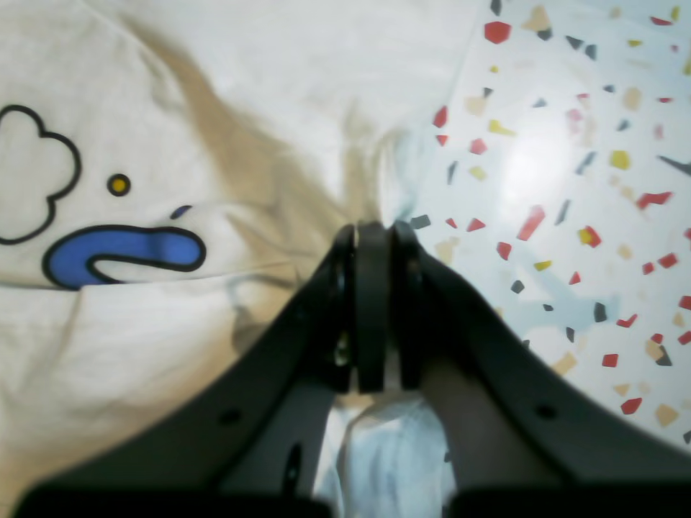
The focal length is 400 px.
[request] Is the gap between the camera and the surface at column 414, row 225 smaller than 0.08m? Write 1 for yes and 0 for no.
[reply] 0
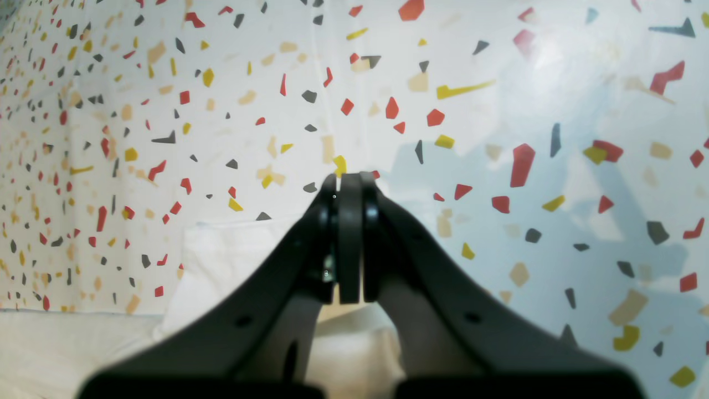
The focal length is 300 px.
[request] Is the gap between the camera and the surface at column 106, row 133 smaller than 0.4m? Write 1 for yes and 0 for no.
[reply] 1
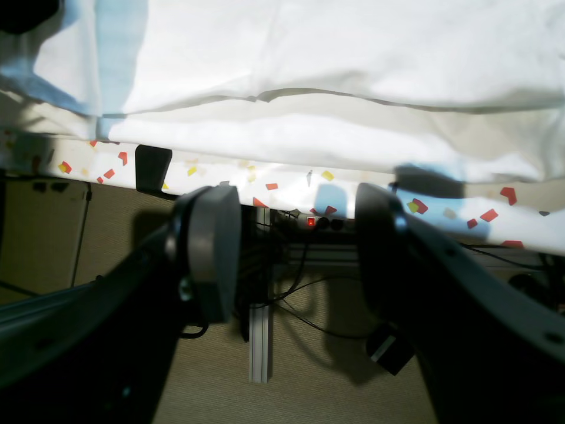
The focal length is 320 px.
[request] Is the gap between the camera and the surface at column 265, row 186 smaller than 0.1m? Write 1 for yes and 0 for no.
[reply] 0
